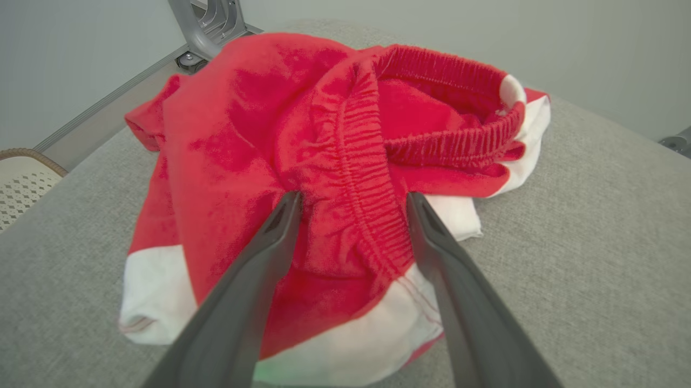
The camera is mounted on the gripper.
> What distance is the point at (475,304) from the camera at in cm?
6.4
> What depth does the camera see the point at (113,201) at in cm?
14.2
> The point at (601,298) is how far from the camera in cm?
12.3
> Measure how far the point at (601,298) and the point at (475,304) are from each other. (in cm)
11.3
> What depth does the camera see the point at (91,80) at in cm?
49.1
> Which is the more faraway one, the point at (334,195) or the point at (522,260)?
point at (522,260)
> Not the pixel distance, the real one: how far is the point at (91,80) from the point at (113,201) in cm?
54.7
